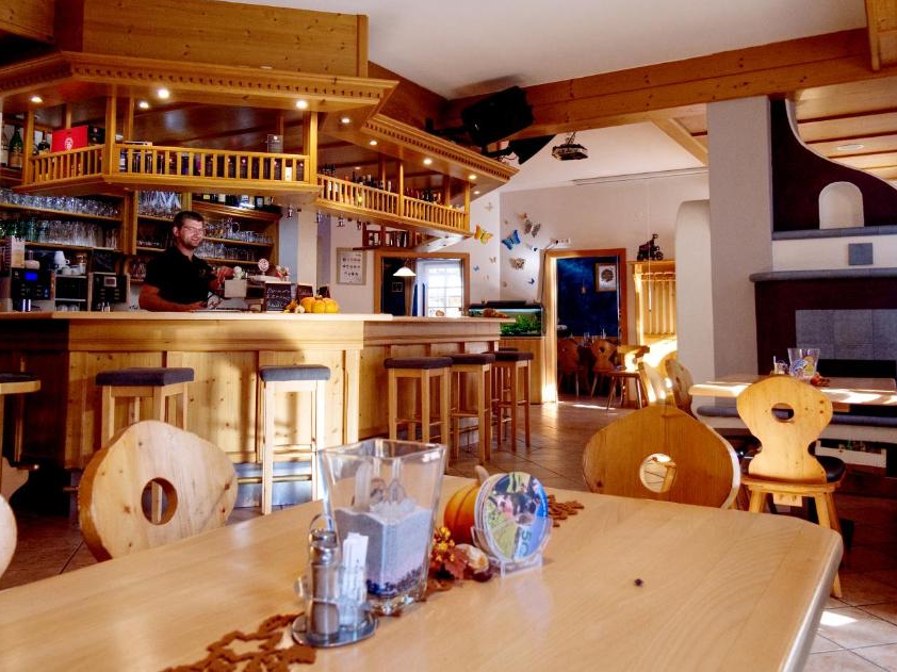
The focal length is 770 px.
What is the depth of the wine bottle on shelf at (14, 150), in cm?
642.2
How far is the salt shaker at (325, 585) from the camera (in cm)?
89.3
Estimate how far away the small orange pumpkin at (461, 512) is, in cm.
124.2
